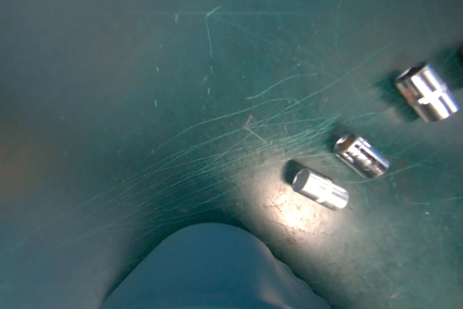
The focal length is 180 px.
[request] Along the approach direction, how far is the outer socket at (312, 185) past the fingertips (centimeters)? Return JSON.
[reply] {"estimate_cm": 0.9}
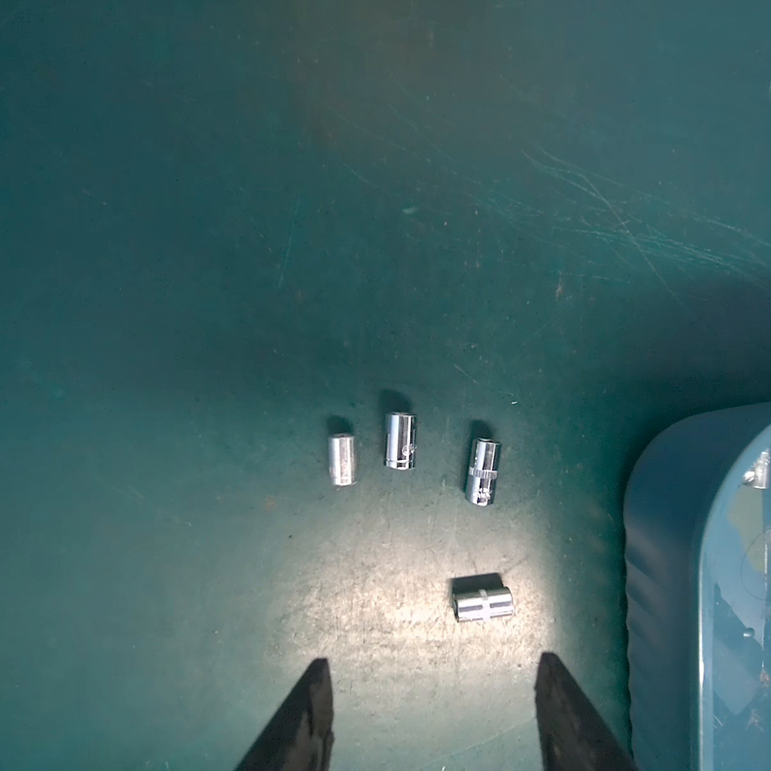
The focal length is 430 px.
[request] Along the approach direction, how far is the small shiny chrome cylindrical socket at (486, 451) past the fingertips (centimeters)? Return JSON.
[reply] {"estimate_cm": 8.8}
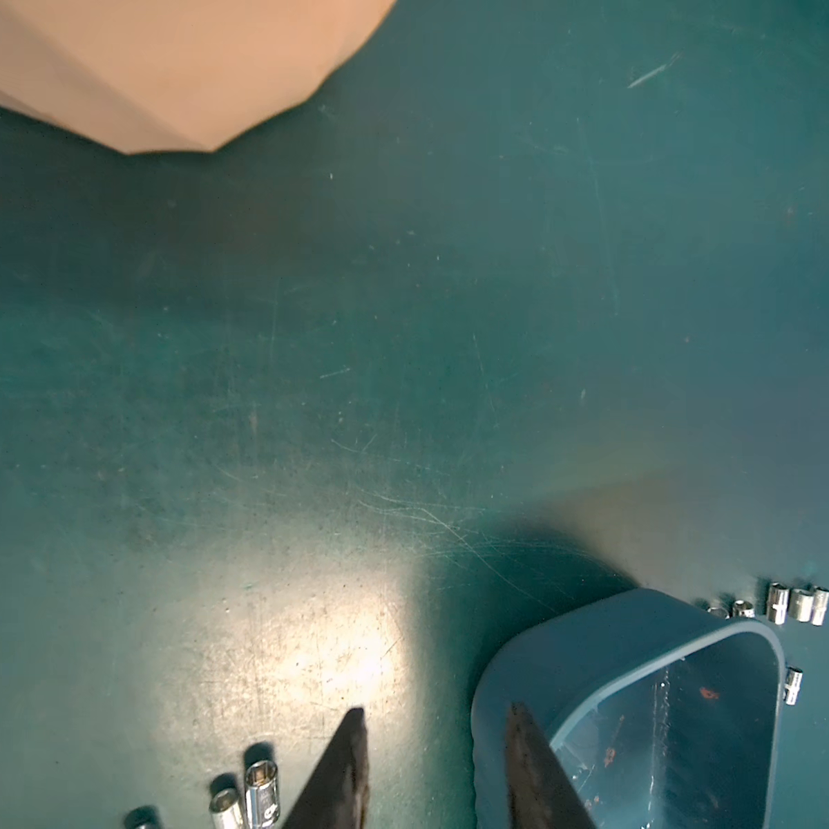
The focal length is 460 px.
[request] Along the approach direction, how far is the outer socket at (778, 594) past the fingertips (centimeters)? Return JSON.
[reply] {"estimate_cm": 18.4}
